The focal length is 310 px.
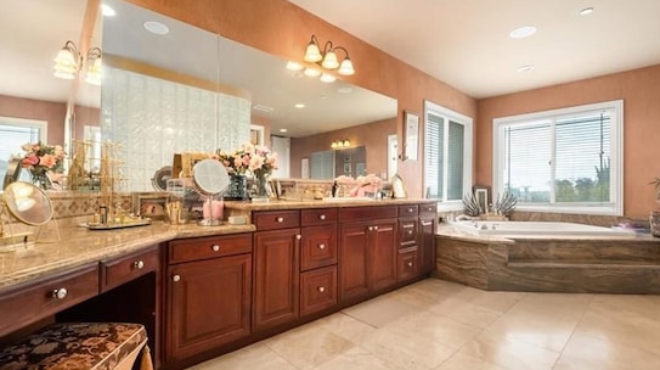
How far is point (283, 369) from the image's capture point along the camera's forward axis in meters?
1.72

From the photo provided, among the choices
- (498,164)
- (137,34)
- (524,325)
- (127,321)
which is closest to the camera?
(127,321)

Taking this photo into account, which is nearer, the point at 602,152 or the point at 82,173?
the point at 82,173

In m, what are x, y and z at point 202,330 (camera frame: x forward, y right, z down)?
(1.68, -0.70, 0.80)

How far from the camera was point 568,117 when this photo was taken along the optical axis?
15.0 feet

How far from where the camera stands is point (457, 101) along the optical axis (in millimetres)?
4916

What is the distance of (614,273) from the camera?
3.05 m

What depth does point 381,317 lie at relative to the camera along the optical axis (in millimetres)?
2446

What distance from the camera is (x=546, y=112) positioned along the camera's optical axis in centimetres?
470

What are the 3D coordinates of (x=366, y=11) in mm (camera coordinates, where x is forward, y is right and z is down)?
(2845, 320, -1541)

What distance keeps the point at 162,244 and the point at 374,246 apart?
69.4 inches

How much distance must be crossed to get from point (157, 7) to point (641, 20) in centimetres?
406

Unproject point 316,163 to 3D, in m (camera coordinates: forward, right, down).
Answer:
(3.09, -0.14, -0.21)

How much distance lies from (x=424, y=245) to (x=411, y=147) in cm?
126

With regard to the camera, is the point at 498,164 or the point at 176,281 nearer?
the point at 176,281

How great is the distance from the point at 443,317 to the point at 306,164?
1.74m

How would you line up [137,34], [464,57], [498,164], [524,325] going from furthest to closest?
[498,164] > [464,57] > [524,325] > [137,34]

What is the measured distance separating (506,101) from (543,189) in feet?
4.82

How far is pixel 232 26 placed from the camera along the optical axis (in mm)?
2346

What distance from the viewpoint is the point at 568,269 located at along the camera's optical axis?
10.1 feet

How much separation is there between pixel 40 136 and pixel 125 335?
1068 millimetres

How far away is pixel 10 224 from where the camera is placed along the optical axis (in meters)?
1.25
